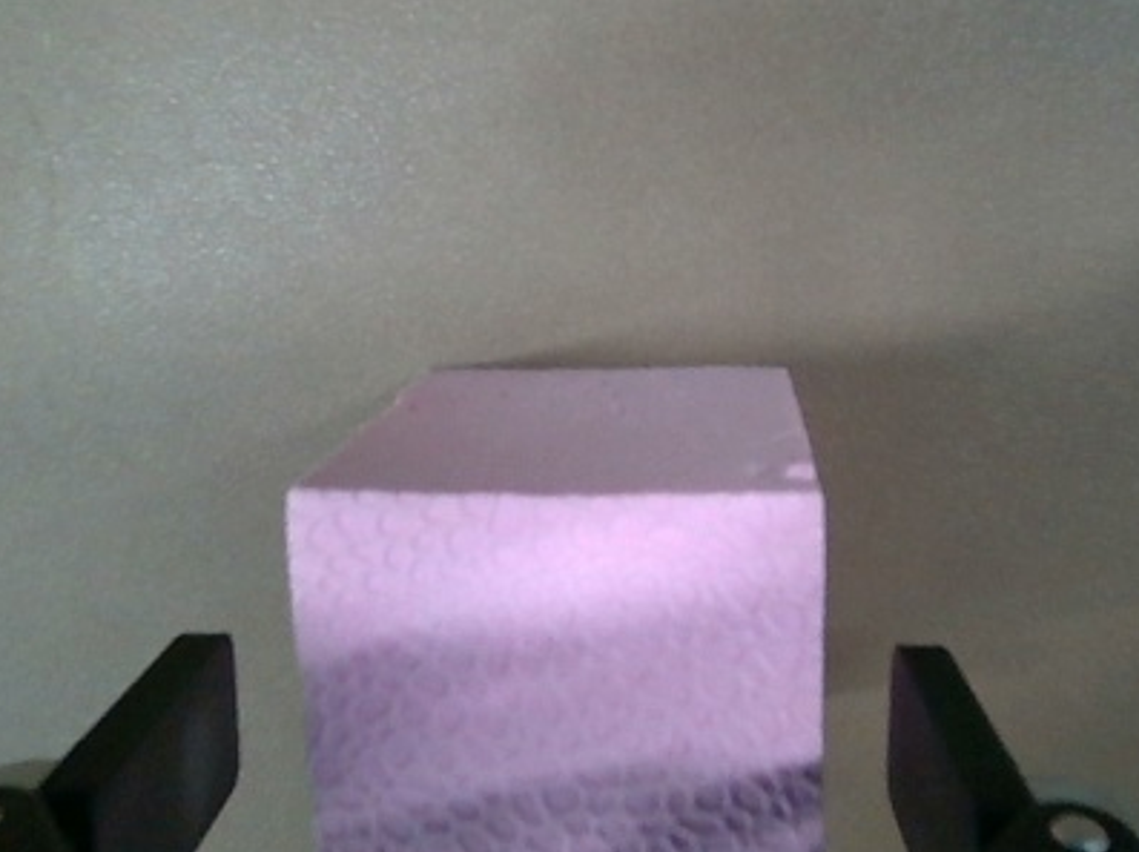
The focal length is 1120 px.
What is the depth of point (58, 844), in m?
0.10
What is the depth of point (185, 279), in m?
0.19
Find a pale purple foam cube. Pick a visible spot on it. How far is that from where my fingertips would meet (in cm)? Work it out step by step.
Where the fingertips would meet: pixel (564, 702), depth ~ 16.4 cm
Pale purple foam cube: pixel (558, 569), depth ~ 12.3 cm
Ahead = object depth - fingertip depth = 12.3 - 16.4 = -4.1 cm
Right of the fingertips ~ 0.2 cm
Down from the fingertips ~ -3.1 cm
Straight-line distance = sqrt(ahead**2 + right**2 + down**2) = sqrt((-4.1)**2 + 0.2**2 + (-3.1)**2) = 5.1 cm
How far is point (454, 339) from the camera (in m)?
0.18
